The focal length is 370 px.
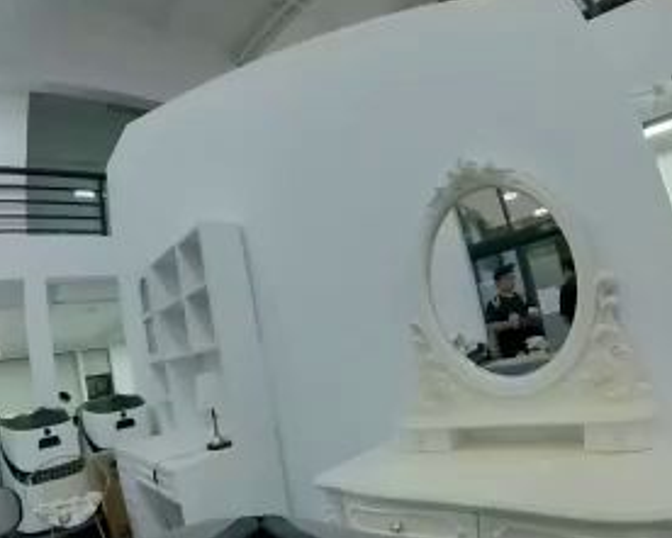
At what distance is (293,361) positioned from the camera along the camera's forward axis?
5.383 ft

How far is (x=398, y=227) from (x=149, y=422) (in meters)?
2.384

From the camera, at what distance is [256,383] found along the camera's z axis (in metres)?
1.701

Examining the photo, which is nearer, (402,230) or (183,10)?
(402,230)

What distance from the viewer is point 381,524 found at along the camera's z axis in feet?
2.619

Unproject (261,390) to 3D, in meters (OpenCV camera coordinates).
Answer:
(-0.356, 0.596, 1.707)

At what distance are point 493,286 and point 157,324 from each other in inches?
73.95

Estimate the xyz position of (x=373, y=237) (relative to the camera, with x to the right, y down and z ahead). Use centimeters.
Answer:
(13.9, -11.7, 138.2)

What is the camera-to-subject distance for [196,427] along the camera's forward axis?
1.857 m

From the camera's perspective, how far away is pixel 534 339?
103.1 cm

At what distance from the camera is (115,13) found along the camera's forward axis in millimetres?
4098

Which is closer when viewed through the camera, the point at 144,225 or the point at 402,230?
the point at 402,230

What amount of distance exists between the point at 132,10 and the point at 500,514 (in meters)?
6.210

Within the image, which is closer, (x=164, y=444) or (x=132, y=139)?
(x=164, y=444)

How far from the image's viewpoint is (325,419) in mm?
1503

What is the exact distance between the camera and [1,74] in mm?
2975

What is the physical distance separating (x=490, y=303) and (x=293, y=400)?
977mm

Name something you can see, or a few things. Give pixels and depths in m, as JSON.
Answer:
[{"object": "table", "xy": [556, 517], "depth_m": 0.551}]
